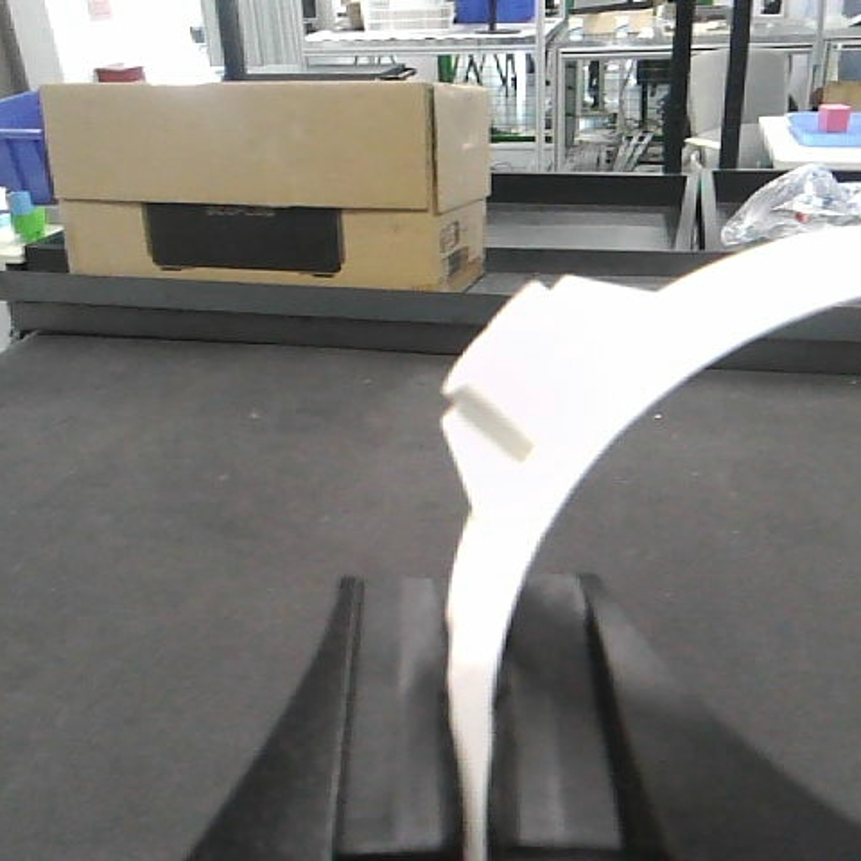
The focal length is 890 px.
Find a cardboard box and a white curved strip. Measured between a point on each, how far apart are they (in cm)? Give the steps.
Cardboard box: at (347, 183), depth ≈ 95.5 cm
White curved strip: at (582, 354), depth ≈ 10.1 cm
Difference across the image ≈ 26.9 cm
Depth difference = 95.5 - 10.1 = 85.4 cm
Total distance = √(difference across the image² + depth difference²) = √(26.9² + 85.4²) = 89.5 cm
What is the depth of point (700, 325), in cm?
9.5
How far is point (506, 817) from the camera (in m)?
0.075
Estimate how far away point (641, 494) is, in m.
0.734
